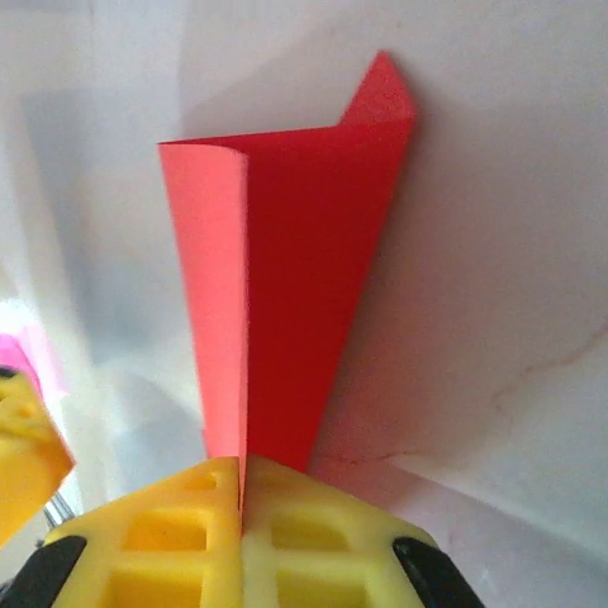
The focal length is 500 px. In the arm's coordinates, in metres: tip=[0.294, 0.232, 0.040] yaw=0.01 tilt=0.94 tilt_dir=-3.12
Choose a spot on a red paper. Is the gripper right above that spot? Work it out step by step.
Red paper: at (279, 212)
Going straight down, the gripper lands at: (351, 419)
Gap right in the picture ≈ -0.004 m
Gap up in the picture ≈ 0.049 m
Picture right, in the arm's axes = (cos(yaw), sin(yaw)) = (cos(0.01), sin(0.01)) = (1.000, 0.010)
Picture up, in the arm's axes = (-sin(yaw), cos(yaw)) = (-0.010, 1.000)
Move = gap right × picture right + gap up × picture up = -0.004 × (1.000, 0.010) + 0.049 × (-0.010, 1.000) = (-0.004, 0.049) m
Target = tip + move = (0.294, 0.232) + (-0.004, 0.049) = (0.290, 0.281) m
Length of the move = √((-0.004)² + 0.049²) = 0.049 m
Lined up (within 0.02 m)? 0.049 ≥ 0.02, so no
